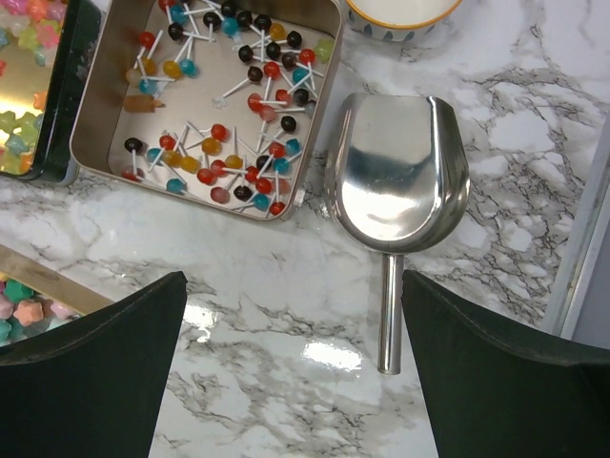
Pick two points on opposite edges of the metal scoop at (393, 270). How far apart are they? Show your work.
Physical size ≈ 23.8 cm
Edge pixels: (389, 373), (400, 98)
Size in pixels = √((400 - 389)² + (373 - 98)²) = 275 px
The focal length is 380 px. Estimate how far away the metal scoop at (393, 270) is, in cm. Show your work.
Depth = focal length × physical size / size in pixels = 380 × 23.8 / 275 = 32.9 cm
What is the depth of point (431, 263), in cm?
34.3
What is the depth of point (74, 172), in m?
0.35
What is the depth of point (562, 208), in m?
0.34
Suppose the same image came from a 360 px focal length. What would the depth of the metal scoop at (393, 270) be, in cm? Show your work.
Depth = focal length × physical size / size in pixels = 360 × 23.8 / 275 = 31.2 cm
